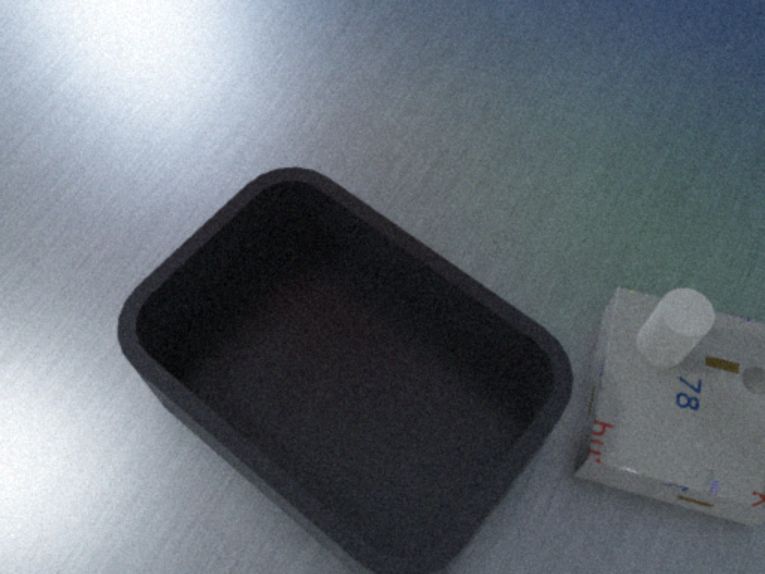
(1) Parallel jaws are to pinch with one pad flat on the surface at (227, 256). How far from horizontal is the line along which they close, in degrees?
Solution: 0
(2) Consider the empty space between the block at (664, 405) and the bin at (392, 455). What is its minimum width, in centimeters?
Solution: 1.5
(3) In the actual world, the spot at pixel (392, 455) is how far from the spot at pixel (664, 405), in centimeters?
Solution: 12.2
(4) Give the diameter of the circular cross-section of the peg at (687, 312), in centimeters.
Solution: 2.2
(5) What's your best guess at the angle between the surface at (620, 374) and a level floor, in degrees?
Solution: 0
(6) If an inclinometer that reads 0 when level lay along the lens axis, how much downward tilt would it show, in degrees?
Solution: 63
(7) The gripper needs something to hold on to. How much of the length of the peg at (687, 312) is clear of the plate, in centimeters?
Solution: 3.4
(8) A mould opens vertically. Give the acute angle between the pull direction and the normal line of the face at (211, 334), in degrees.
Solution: 0
